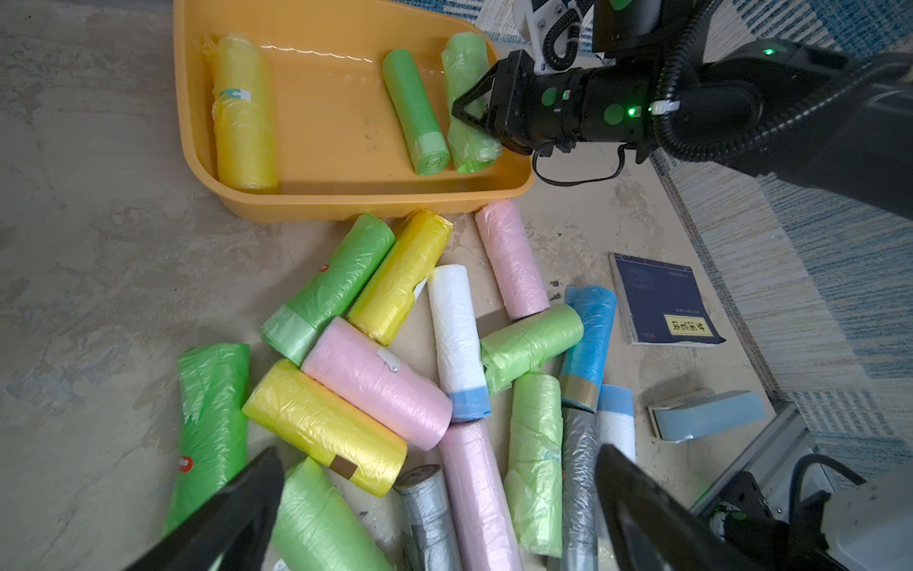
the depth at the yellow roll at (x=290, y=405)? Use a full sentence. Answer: The yellow roll at (x=290, y=405) lies at roughly 0.241m from the camera.
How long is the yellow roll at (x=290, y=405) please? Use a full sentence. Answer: From one end to the other, the yellow roll at (x=290, y=405) is roughly 0.126m.
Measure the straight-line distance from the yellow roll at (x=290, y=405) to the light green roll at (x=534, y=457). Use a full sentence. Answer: The light green roll at (x=534, y=457) lies at a distance from the yellow roll at (x=290, y=405) of about 0.222m.
